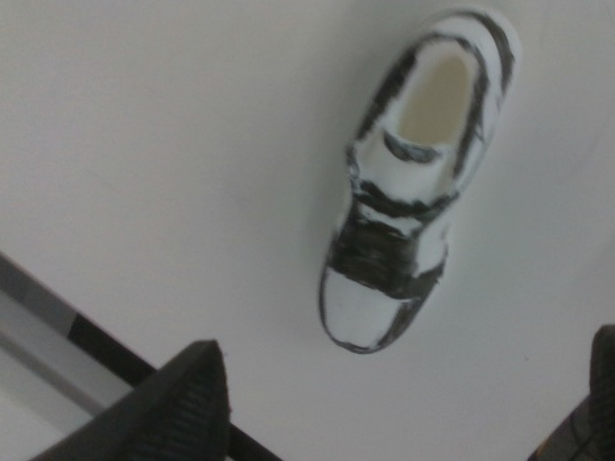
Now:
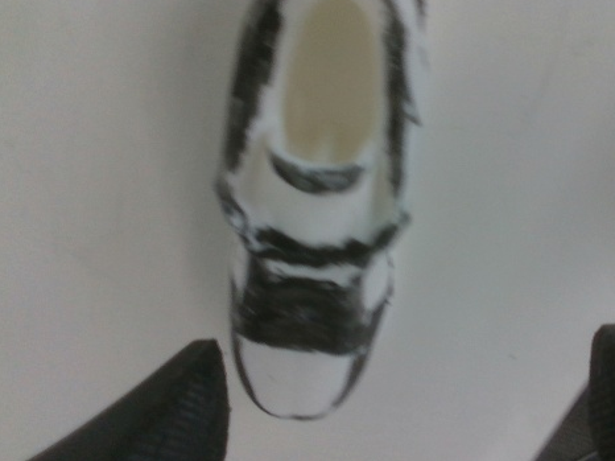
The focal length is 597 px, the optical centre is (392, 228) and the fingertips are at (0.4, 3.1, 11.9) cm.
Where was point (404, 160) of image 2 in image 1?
[466, 159]
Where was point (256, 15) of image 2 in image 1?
[401, 58]
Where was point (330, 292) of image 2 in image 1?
[396, 240]
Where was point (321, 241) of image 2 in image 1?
[399, 197]
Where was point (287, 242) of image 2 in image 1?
[378, 193]
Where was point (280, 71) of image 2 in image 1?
[405, 92]
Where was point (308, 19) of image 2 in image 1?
[432, 69]
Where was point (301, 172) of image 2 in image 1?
[399, 144]
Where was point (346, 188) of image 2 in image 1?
[423, 163]
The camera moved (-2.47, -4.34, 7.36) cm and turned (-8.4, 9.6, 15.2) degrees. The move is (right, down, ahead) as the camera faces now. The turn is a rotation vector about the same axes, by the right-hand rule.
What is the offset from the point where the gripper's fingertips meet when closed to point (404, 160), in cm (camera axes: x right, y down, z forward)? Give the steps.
Same point in image 1: (466, 159)
Lens distortion: small
Corrected for the turn = (466, 159) rotated by (8.4, -9.6, -15.2) degrees = (334, 65)
Disparity in y = 65 − 160 = -95 px
Pixels from centre = 65 − 228 = -163 px
Depth = (focal length × move down − pixels from centre × move ahead) / disparity = (597 × (-4.34) − (-163) × 7.36) / (-95) = (-2590.98 − (-1199.68)) / (-95) = -1391.3 / (-95) = 14.6 cm
Right of the camera = (x − centre x) × depth / focal length = (404 − 392) × 14.6 / 597 = 0.3 cm
Down from the camera = (y − centre y) × depth / focal length = (160 − 228) × 14.6 / 597 = -1.7 cm
Offset = (right, down, depth) − fingertips = (0.3, -1.7, 14.6) − (0.4, 3.1, 11.9) = (-0.1, -4.8, 2.7) cm
Between the fingers? no
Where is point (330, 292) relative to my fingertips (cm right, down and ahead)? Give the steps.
Same point in image 1: (396, 240)
Lens distortion: small
Corrected for the turn = (396, 240) rotated by (8.4, -9.6, -15.2) degrees = (287, 164)
Disparity in y = 164 − 292 = -128 px
Pixels from centre = 164 − 228 = -64 px
Depth = (focal length × move down − pixels from centre × move ahead) / disparity = (597 × (-4.34) − (-64) × 7.36) / (-128) = (-2590.98 − (-471.04)) / (-128) = -2119.94 / (-128) = 16.6 cm
Right of the camera = (x − centre x) × depth / focal length = (330 − 392) × 16.6 / 597 = -1.7 cm
Down from the camera = (y − centre y) × depth / focal length = (292 − 228) × 16.6 / 597 = 1.8 cm
Offset = (right, down, depth) − fingertips = (-1.7, 1.8, 16.6) − (0.4, 3.1, 11.9) = (-2.1, -1.3, 4.7) cm
Between the fingers? no
